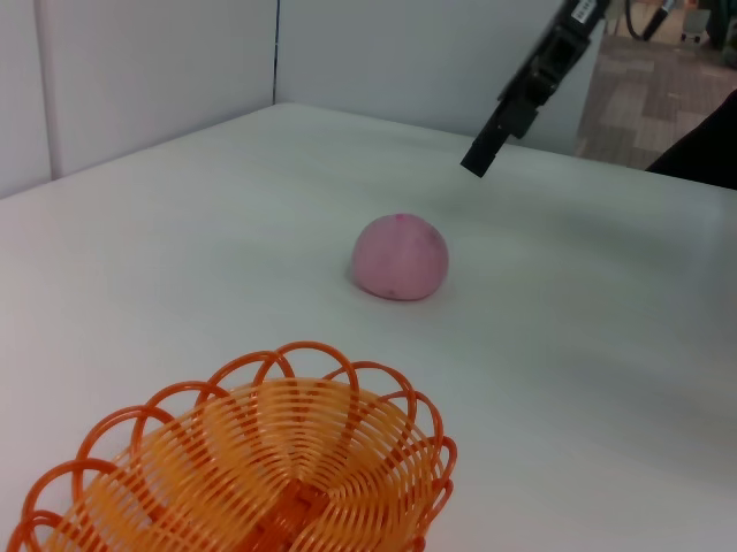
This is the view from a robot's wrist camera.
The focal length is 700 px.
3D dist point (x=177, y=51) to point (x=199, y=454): 49.2 centimeters
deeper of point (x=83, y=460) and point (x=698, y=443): Point (x=698, y=443)
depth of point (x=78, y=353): 35.7 centimeters
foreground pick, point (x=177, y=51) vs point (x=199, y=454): Point (x=199, y=454)
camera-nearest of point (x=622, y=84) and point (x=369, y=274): Point (x=369, y=274)
